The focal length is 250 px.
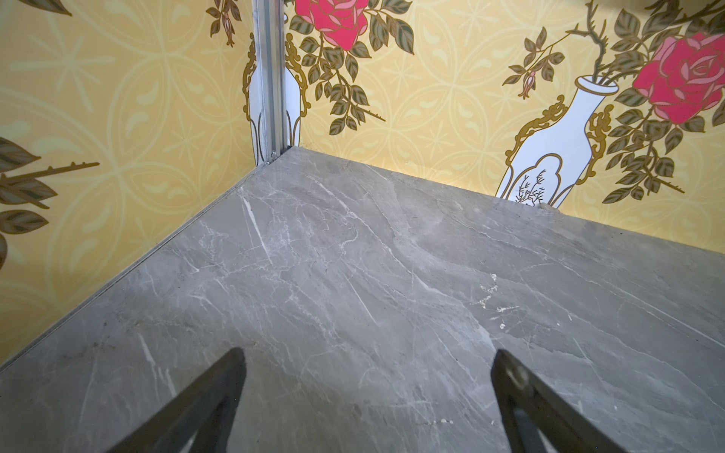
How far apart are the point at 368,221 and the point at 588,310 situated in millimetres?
284

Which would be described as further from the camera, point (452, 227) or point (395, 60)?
point (395, 60)

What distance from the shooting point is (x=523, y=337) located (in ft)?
0.830

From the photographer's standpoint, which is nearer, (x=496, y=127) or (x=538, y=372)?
(x=538, y=372)

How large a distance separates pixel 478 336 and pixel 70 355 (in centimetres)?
33.1

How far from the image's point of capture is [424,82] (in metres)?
0.443

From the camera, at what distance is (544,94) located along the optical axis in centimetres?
41.9

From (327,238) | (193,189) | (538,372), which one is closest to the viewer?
(538,372)

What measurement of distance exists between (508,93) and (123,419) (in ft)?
1.891

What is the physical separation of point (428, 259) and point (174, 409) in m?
0.286

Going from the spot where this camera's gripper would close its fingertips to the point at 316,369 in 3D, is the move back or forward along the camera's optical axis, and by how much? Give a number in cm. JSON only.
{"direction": "forward", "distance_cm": 10.6}

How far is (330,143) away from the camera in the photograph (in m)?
0.534

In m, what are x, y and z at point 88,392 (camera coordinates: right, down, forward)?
(-0.184, 0.108, 0.168)

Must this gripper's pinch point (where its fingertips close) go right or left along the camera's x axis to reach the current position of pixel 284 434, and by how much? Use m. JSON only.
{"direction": "left", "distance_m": 0.053}

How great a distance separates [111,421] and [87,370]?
45 millimetres

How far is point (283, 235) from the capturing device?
12.41 inches

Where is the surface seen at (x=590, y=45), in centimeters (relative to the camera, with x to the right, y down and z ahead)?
(34.0, -24.5, 37.8)

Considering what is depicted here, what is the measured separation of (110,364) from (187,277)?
3.16 inches

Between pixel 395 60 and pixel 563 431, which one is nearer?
pixel 563 431

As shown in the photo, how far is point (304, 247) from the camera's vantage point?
0.996 ft

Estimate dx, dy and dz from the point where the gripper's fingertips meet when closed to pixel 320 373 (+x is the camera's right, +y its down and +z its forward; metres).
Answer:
(-0.035, 0.063, 0.104)

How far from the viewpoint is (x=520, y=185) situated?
502 millimetres

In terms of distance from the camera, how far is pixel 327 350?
214 millimetres

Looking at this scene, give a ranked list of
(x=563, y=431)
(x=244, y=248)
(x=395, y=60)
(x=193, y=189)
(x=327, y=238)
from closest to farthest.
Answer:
(x=563, y=431) < (x=244, y=248) < (x=327, y=238) < (x=193, y=189) < (x=395, y=60)

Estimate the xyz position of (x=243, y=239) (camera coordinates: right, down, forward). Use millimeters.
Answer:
(-143, 22, 299)

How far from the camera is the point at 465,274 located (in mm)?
310

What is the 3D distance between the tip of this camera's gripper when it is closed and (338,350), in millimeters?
133
